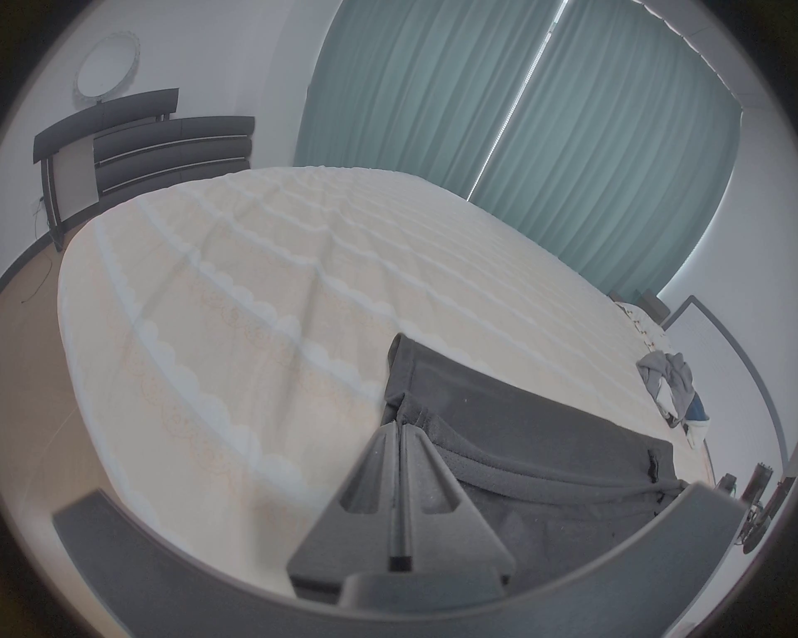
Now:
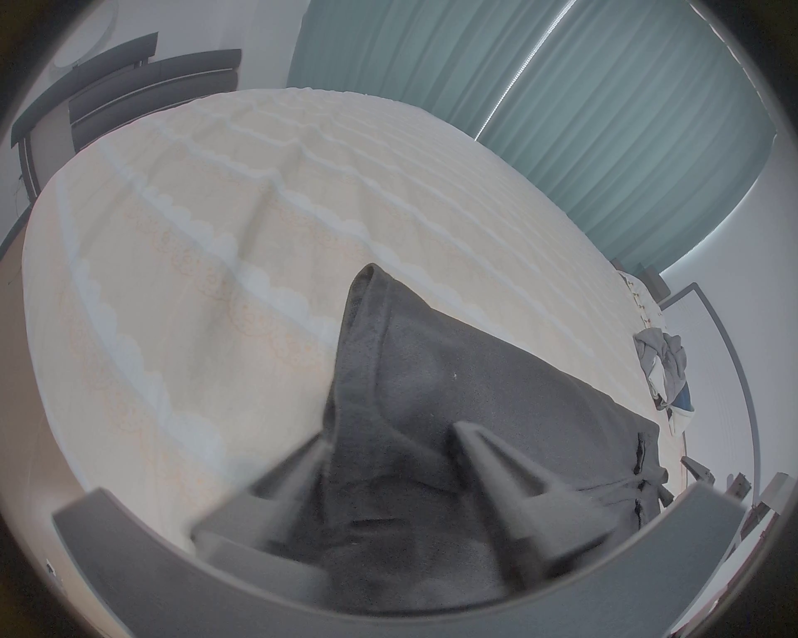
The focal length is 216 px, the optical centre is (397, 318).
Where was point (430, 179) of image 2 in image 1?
[435, 254]
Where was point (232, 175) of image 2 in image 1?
[279, 260]
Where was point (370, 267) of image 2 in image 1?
[398, 336]
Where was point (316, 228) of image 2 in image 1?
[355, 309]
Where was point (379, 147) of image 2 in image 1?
[390, 227]
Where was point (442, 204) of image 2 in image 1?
[447, 277]
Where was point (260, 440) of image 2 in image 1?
[334, 473]
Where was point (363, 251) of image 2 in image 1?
[392, 327]
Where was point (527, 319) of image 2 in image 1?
[527, 368]
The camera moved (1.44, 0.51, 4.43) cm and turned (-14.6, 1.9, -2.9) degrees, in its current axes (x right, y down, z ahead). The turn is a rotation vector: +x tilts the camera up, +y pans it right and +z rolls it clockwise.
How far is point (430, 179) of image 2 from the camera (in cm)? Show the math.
In image 1: (435, 254)
Lens distortion: too large to triangulate
Depth by eye ≈ 26.6 cm
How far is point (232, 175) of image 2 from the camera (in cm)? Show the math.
In image 1: (279, 260)
Lens distortion: too large to triangulate
Depth by eye ≈ 13.1 cm
